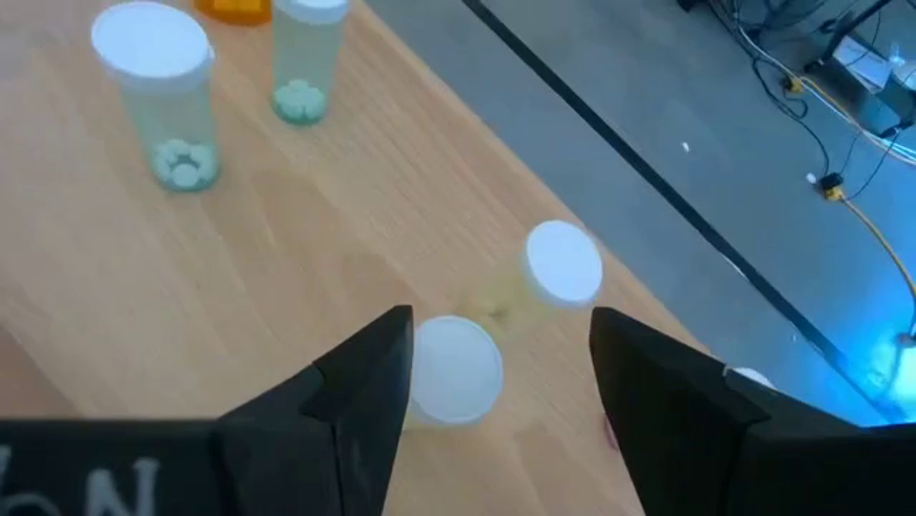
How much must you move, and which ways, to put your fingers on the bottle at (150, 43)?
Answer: 9.0 cm left, then 6.4 cm up, then 3.4 cm forward
